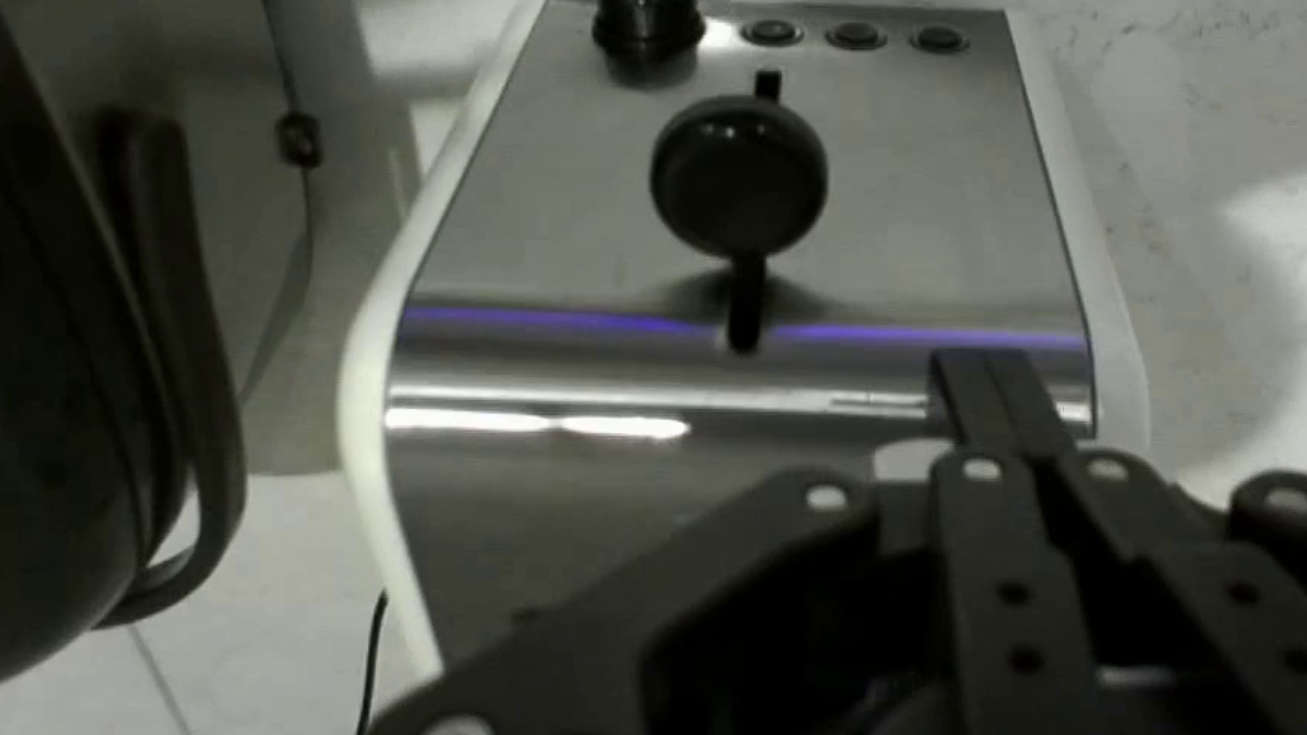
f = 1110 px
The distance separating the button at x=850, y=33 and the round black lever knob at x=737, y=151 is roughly 11cm.
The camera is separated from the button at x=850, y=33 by 29cm.
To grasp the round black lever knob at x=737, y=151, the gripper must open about 3cm.
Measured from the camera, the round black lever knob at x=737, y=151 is 20cm away.
